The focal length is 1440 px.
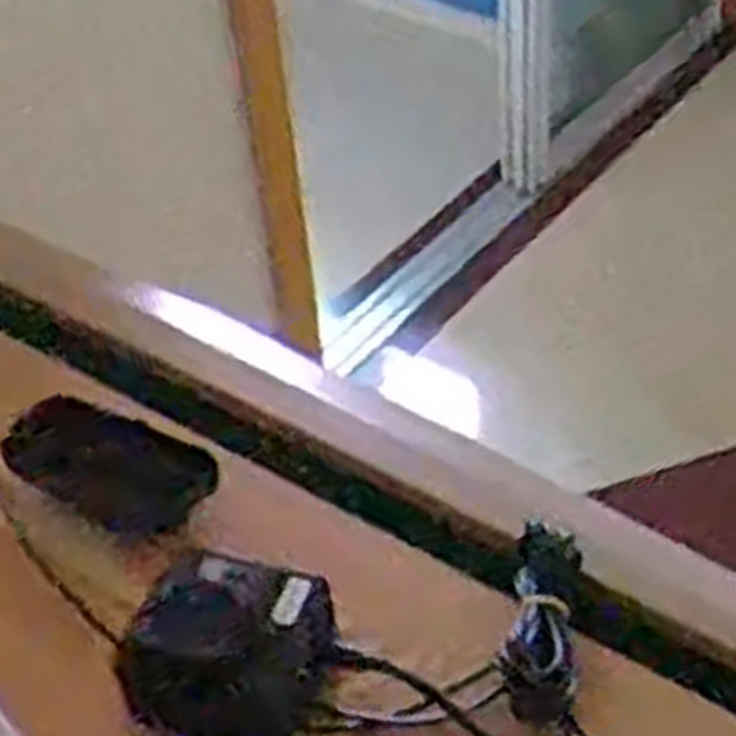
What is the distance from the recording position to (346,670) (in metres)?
0.643

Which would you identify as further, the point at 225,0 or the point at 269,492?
the point at 225,0

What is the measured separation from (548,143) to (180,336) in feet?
4.942

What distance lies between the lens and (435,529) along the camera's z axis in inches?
29.78

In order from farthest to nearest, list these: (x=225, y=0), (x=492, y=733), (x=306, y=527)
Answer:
(x=225, y=0) → (x=306, y=527) → (x=492, y=733)

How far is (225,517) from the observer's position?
76.1cm

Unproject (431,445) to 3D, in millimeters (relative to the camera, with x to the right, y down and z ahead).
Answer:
(35, 43, 804)

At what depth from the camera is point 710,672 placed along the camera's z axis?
647mm

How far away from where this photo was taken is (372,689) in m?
0.639

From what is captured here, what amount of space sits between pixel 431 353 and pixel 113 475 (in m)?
1.635

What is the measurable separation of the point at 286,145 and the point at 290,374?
33.85 inches

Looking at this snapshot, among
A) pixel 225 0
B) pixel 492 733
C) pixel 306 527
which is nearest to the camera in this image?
pixel 492 733

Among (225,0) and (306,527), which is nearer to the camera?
(306,527)

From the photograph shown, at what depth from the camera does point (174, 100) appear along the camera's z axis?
1664 mm

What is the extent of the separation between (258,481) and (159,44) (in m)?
0.949

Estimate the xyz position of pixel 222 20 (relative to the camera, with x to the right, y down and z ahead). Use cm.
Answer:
(-14.6, -35.5, 156.8)

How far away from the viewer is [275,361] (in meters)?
0.883

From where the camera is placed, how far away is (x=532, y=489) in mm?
760

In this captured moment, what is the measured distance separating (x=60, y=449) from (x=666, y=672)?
33.7 centimetres

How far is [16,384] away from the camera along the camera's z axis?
85.0 centimetres

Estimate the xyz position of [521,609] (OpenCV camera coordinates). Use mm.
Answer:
(71, 113, 669)

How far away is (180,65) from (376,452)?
91.2 centimetres
